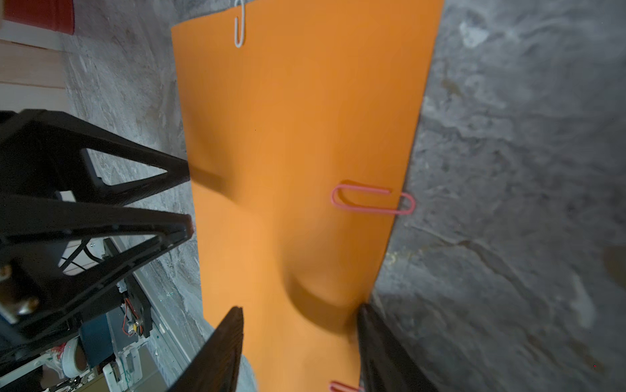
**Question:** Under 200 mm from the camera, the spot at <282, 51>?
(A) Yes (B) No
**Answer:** (A) Yes

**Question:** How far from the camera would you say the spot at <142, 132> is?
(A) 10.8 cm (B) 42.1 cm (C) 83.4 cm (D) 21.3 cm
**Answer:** (D) 21.3 cm

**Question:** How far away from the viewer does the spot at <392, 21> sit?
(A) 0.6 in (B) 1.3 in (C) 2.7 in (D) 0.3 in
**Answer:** (C) 2.7 in

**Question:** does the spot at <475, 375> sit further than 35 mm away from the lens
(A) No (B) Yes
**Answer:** (B) Yes

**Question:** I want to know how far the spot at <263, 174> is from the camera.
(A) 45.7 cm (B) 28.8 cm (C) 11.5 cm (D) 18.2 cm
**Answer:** (C) 11.5 cm

